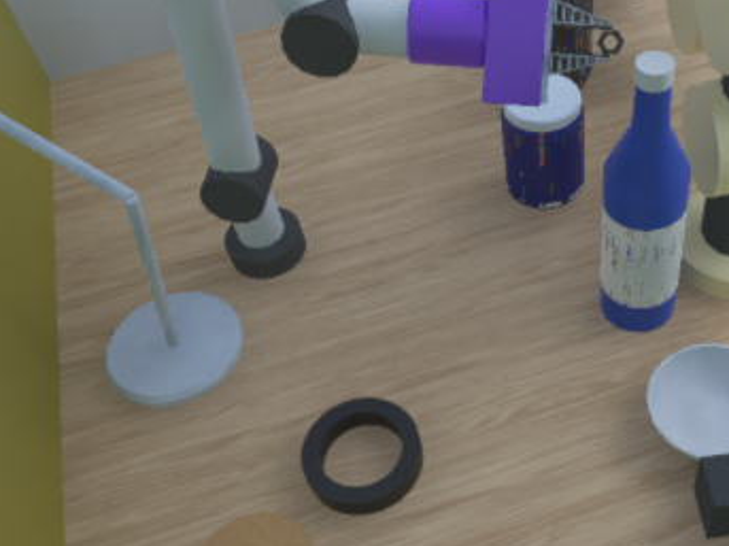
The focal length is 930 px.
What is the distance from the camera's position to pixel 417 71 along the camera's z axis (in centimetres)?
122.1

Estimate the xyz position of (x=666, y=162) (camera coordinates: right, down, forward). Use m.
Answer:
(0.249, -0.092, 0.743)

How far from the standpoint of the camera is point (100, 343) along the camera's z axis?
3.333 feet

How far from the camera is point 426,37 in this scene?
761mm

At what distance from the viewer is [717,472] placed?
723mm

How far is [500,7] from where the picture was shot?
74.7 centimetres

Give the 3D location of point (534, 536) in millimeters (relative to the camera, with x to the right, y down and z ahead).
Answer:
(146, 227, 784)

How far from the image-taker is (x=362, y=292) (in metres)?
0.996

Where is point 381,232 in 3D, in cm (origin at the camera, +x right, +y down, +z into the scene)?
(2.1, -4.5, 104.7)

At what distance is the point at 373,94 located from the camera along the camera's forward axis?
120.5 centimetres

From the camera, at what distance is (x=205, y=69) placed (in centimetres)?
83.7

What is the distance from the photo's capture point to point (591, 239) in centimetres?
98.6
